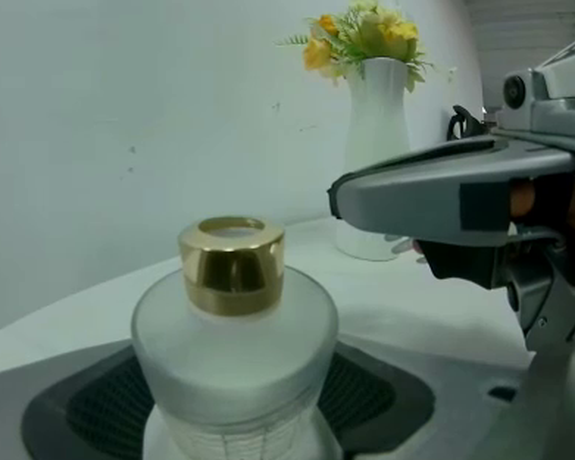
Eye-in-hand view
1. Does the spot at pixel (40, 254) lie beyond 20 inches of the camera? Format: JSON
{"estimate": false}
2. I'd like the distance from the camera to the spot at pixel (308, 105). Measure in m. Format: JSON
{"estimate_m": 0.415}
